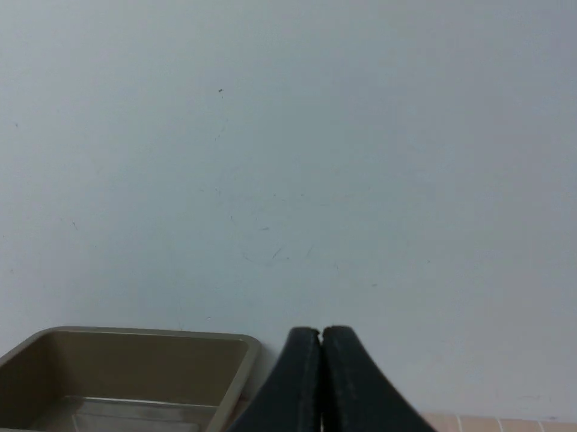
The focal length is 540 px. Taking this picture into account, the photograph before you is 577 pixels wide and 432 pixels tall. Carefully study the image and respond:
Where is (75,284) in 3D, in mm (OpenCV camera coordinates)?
(-282, 91, 731)

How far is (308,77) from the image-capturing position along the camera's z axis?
601 millimetres

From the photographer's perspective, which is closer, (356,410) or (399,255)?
(356,410)

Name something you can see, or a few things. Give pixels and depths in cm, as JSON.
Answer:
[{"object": "box", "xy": [87, 360], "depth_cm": 72.6}]

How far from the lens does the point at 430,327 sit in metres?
0.653

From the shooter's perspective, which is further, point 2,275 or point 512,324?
point 2,275

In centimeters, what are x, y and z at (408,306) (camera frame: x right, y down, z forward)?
(14.5, 11.0, 65.2)

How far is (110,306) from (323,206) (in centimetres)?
32.0

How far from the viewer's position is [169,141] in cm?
65.3

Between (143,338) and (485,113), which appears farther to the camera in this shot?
(143,338)

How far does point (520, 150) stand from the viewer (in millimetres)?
581

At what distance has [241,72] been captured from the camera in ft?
2.015

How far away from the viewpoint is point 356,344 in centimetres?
10.1

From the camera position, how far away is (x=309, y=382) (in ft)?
0.294

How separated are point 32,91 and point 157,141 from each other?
16.3 centimetres

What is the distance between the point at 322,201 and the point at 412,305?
165mm

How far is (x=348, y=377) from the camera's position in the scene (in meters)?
0.091

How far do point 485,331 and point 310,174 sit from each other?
11.01 inches
